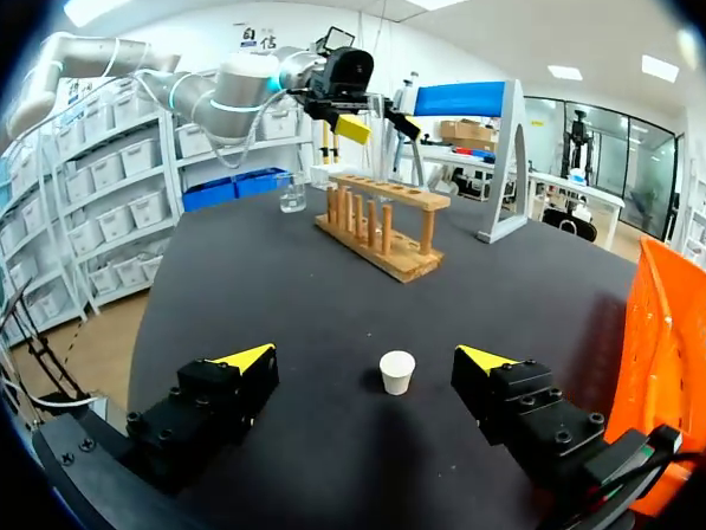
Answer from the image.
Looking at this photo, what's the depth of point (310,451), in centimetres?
Point (310,451) sits about 11.2 centimetres away.
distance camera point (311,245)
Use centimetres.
36.8 centimetres from the camera.
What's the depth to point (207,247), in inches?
Point (207,247) sits about 15.4 inches away.
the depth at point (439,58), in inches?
I'd say 101.5 inches.
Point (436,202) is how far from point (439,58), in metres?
Close to 3.961 metres.
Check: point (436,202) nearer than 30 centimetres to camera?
yes
